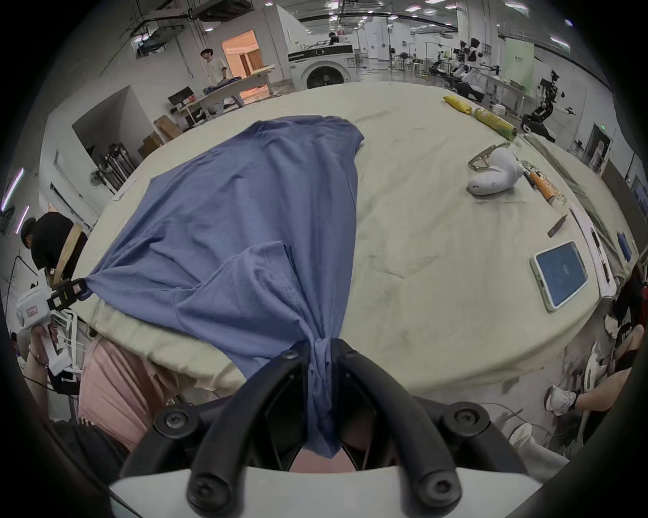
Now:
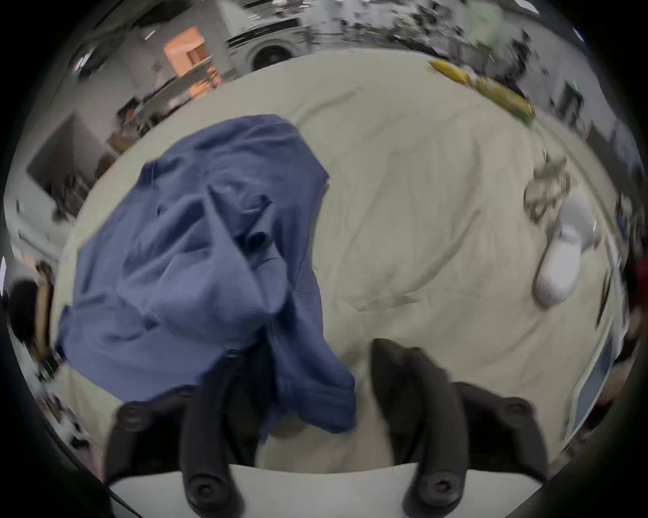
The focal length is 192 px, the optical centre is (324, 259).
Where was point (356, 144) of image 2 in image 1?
[381, 136]
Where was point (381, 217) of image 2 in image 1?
[388, 157]
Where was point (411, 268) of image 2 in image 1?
[398, 170]
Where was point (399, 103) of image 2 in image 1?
[408, 122]
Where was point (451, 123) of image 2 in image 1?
[434, 131]
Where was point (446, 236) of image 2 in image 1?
[415, 164]
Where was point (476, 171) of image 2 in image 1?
[439, 149]
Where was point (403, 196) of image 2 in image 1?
[398, 153]
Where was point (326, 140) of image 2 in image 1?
[367, 134]
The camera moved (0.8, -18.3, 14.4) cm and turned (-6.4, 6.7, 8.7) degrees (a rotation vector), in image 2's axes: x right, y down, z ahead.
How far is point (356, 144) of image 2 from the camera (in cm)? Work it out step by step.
Match in image 1: (381, 136)
Lens distortion: too large to triangulate
Depth by eye: about 15.0 cm
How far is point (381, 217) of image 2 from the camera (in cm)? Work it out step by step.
Match in image 1: (388, 157)
Lens distortion: too large to triangulate
Depth by eye: about 12.1 cm
